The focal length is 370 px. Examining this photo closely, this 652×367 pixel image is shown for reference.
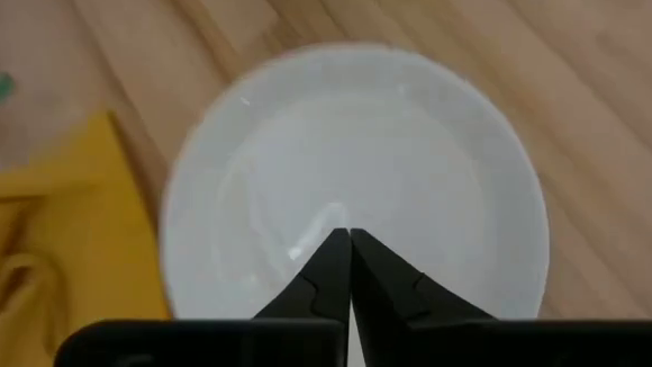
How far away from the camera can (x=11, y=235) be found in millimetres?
277

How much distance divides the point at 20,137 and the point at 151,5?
6.66 inches

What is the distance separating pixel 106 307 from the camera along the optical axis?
271 millimetres

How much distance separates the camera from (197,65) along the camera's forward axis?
285mm

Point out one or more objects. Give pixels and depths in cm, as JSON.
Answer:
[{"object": "plate", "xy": [413, 168], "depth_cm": 23.4}]

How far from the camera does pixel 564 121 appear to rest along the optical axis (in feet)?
0.725

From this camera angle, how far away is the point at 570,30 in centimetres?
22.7

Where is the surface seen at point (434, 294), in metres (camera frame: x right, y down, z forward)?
(0.019, 0.020, 0.066)

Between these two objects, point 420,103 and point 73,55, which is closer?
point 420,103

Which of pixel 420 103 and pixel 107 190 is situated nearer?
pixel 420 103

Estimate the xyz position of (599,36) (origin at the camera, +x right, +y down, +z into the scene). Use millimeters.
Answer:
(167, -90, 223)

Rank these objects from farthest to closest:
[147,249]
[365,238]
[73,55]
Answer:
[73,55] → [147,249] → [365,238]

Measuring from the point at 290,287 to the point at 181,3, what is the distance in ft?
1.000

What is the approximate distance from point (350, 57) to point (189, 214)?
153 mm

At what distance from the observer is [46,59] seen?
322mm

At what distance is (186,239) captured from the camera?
0.249 metres

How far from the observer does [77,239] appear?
28.3cm

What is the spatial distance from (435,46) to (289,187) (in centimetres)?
13.7
